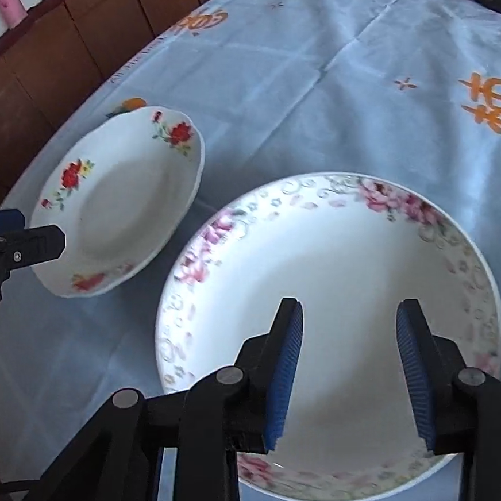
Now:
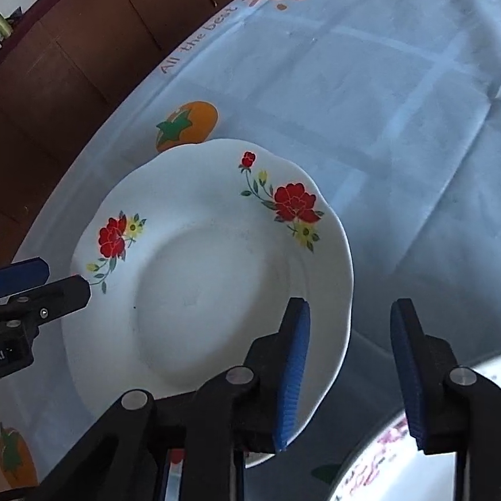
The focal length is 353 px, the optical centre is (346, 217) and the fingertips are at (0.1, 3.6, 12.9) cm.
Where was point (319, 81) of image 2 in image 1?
[210, 77]
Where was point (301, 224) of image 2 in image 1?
[182, 144]
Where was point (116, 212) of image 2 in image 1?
[75, 159]
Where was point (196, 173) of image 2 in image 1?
[127, 129]
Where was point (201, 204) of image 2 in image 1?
[128, 148]
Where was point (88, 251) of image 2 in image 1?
[53, 185]
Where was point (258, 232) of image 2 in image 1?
[159, 158]
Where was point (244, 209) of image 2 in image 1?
[153, 146]
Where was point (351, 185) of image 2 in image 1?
[220, 131]
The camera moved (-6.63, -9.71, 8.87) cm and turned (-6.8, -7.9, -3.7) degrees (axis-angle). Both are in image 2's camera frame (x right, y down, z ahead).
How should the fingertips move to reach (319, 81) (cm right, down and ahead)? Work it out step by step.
In image 1: (210, 77)
Lens distortion: too large to triangulate
Estimated depth ≈ 23.7 cm
Right of the camera ≈ -2.0 cm
Down from the camera ≈ -9.6 cm
From the fingertips = (right, down, depth) − fingertips = (-2.0, -9.6, 23.7) − (0.1, 3.6, 12.9) = (-2.1, -13.2, 10.8) cm
Between the fingers? no
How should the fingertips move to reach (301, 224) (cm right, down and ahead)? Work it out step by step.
In image 1: (182, 144)
Lens distortion: too large to triangulate
Estimated depth ≈ 16.6 cm
Right of the camera = (x − centre x) × depth ÷ focal length = (301 − 346) × 16.6 ÷ 353 = -2.1 cm
Down from the camera = (y − centre y) × depth ÷ focal length = (224 − 217) × 16.6 ÷ 353 = 0.3 cm
From the fingertips = (right, down, depth) − fingertips = (-2.1, 0.3, 16.6) − (0.1, 3.6, 12.9) = (-2.2, -3.3, 3.7) cm
Between the fingers? no
